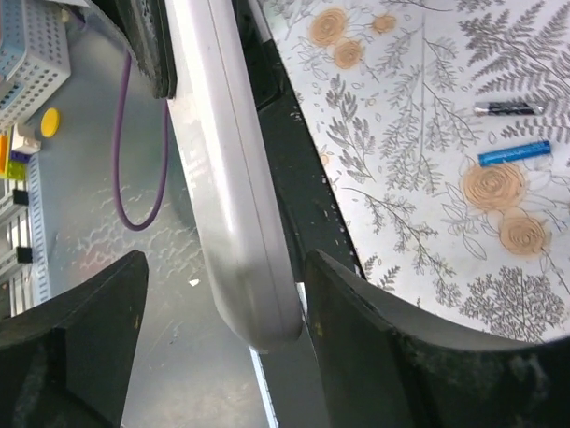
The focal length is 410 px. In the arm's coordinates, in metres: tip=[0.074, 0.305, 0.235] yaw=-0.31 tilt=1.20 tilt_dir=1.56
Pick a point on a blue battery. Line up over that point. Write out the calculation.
Blue battery: at (533, 149)
Going straight down, the gripper lands at: (224, 257)
Offset right in the picture ≈ 0.102 m
Offset up in the picture ≈ 0.085 m
Picture right, in the arm's axes = (cos(yaw), sin(yaw)) = (cos(-0.31), sin(-0.31)) = (0.952, -0.305)
Picture up, in the arm's axes = (-sin(yaw), cos(yaw)) = (0.305, 0.952)
Move = offset right × picture right + offset up × picture up = 0.102 × (0.952, -0.305) + 0.085 × (0.305, 0.952) = (0.123, 0.050) m
Goal = tip + move = (0.074, 0.305) + (0.123, 0.050) = (0.197, 0.355) m
Distance to move = √(0.123² + 0.050²) = 0.133 m
Lined up before the move (within 0.02 m)? 0.133 ≥ 0.02, so no
